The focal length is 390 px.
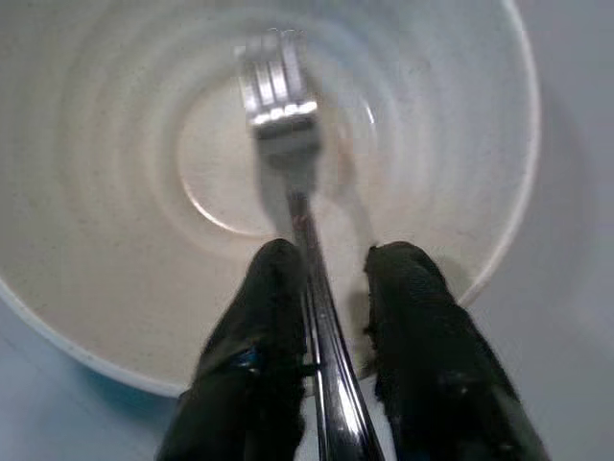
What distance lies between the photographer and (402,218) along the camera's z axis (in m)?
0.135

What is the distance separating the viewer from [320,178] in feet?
0.488

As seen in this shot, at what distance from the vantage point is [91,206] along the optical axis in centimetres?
13.0

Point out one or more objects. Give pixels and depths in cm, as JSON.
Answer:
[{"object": "fork", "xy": [289, 163], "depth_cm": 14.9}]

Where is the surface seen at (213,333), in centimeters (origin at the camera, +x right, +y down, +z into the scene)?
(-1.8, 2.0, 7.3)

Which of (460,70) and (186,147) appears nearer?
(460,70)

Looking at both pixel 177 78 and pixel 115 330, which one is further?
pixel 177 78

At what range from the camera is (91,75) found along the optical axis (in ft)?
0.434

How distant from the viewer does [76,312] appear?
0.105 meters

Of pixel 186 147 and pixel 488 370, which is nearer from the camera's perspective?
pixel 488 370

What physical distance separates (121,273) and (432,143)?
0.367 feet

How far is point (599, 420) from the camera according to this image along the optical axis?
0.463ft

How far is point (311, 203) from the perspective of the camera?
14.6 cm

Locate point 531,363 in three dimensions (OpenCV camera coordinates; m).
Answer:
(0.082, 0.051, 0.142)

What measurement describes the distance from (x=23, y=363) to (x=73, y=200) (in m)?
0.066

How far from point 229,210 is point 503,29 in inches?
4.14

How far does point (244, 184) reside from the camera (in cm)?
14.9

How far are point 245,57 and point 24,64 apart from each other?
0.221ft
